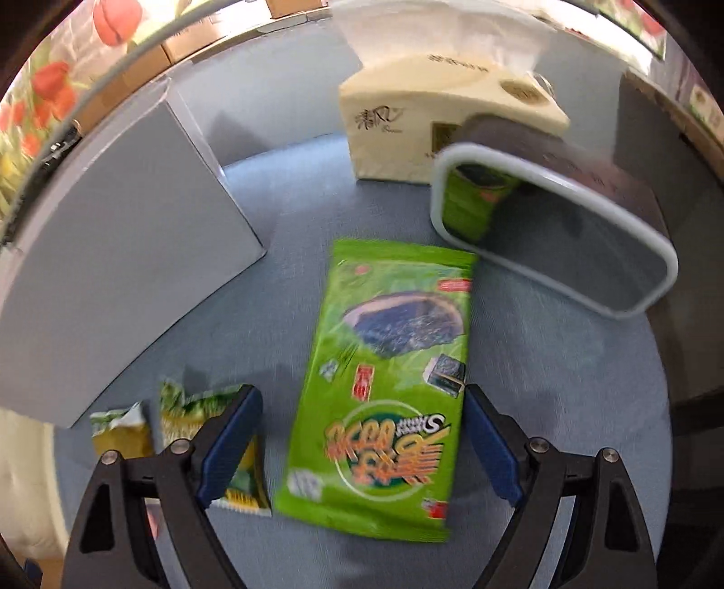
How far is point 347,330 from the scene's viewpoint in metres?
0.128

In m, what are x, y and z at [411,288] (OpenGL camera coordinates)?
(0.025, 0.011, -0.128)

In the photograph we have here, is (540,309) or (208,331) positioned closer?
(540,309)

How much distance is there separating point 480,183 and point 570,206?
4.2 centimetres

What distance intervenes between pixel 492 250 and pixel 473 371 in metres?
0.066

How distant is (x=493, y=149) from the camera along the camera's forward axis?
0.091 metres

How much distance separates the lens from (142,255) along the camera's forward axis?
4.49 inches

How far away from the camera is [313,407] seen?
0.116 m

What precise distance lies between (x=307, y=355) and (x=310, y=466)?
0.057m

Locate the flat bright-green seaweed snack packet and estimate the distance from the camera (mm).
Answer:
(384, 389), 111 mm

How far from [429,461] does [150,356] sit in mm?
190

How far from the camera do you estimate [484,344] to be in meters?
0.127

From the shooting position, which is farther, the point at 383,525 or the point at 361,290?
the point at 361,290

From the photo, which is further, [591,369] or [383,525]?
[591,369]

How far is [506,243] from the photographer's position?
0.127 metres

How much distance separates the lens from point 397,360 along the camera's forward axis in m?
0.116

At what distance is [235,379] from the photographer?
142 mm

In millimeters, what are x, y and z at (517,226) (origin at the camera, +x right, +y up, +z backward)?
(77, 41, -113)
